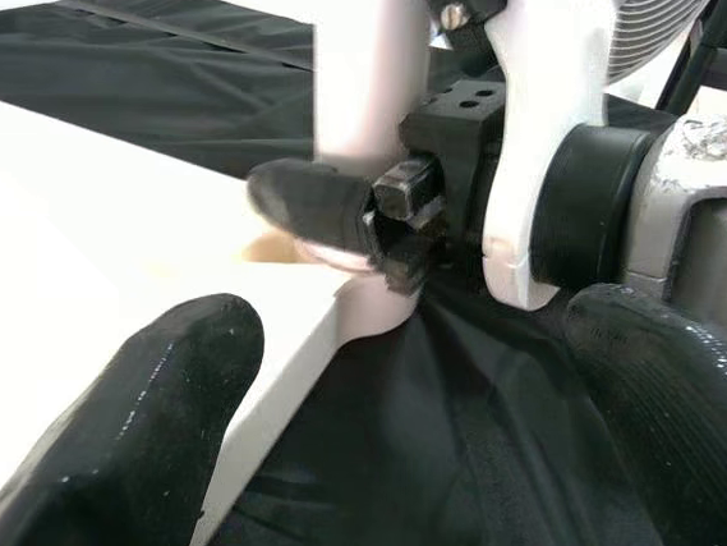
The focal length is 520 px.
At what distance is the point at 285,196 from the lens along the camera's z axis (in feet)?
0.53

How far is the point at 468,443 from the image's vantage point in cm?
18.6

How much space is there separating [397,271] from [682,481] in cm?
9.5

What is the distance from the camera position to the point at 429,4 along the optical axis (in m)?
0.13

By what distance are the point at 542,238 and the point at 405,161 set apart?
1.69 inches

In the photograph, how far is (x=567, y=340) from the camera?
9.7 cm

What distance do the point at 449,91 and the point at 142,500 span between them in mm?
133

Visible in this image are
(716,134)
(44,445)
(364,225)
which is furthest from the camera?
(364,225)

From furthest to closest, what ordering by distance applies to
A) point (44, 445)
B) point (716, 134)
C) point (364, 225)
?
point (364, 225) > point (716, 134) > point (44, 445)

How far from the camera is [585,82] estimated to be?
118 mm

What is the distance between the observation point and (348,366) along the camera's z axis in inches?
8.05

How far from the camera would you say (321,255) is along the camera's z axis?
0.19 meters

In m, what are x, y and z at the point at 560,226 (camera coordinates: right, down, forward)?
(0.046, -0.011, 0.118)

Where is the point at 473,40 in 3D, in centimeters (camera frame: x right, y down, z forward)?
(2.7, -5.7, 12.6)

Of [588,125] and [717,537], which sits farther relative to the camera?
[588,125]

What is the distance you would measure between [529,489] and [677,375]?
0.410 feet

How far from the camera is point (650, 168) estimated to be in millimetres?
106

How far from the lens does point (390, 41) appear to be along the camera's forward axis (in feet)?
0.48

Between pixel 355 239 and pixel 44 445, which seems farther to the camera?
pixel 355 239

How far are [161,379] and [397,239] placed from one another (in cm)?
9.7

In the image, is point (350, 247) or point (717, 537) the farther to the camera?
point (350, 247)

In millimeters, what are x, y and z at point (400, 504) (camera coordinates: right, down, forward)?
(12, 76, 167)

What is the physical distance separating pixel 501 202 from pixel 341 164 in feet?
0.20
